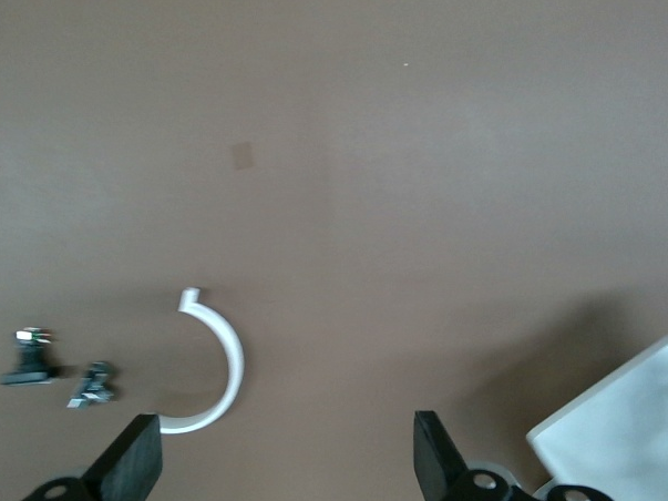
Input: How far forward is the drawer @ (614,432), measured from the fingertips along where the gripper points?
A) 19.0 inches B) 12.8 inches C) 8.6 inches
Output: C
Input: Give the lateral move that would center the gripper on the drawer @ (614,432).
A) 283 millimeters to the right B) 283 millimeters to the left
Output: A
